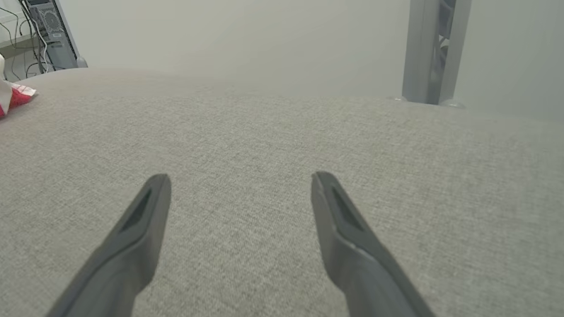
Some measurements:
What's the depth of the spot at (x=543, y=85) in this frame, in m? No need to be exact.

0.47 m

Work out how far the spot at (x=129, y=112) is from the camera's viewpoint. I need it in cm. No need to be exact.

30 cm

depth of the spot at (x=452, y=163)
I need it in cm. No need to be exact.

20 cm

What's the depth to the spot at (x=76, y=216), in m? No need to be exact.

0.18 m

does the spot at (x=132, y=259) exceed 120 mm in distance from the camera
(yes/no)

no

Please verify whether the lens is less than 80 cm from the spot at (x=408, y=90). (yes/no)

yes

